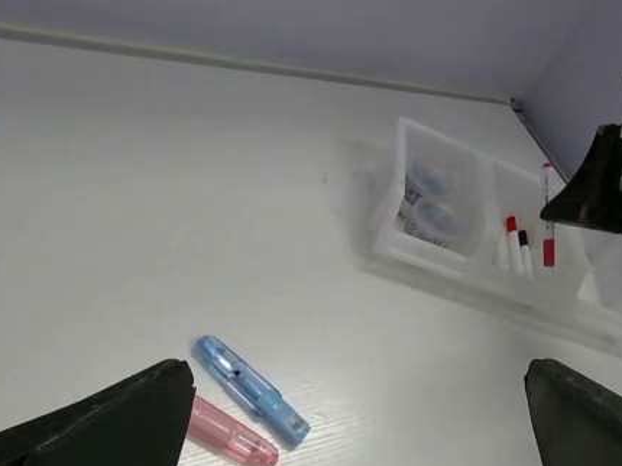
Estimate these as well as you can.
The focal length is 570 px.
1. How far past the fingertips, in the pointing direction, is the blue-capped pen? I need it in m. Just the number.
0.168
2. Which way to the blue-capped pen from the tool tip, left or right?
left
